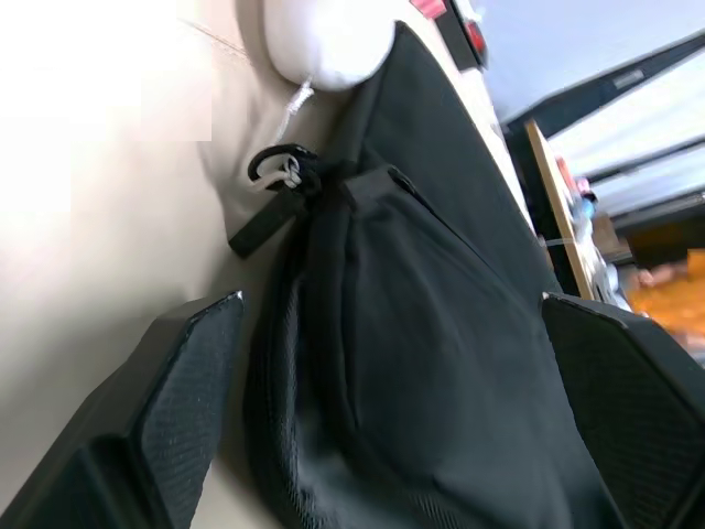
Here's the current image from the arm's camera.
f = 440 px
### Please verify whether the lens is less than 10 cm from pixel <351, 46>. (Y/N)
N.

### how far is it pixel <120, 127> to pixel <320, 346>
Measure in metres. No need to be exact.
Best guess: 0.07 m.

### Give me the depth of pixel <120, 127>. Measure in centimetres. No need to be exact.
Its depth is about 11 cm.

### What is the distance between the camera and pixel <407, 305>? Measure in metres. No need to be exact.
I'd say 0.12 m.

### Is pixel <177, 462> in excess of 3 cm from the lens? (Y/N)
Y.

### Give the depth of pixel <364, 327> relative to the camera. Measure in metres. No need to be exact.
Roughly 0.10 m.

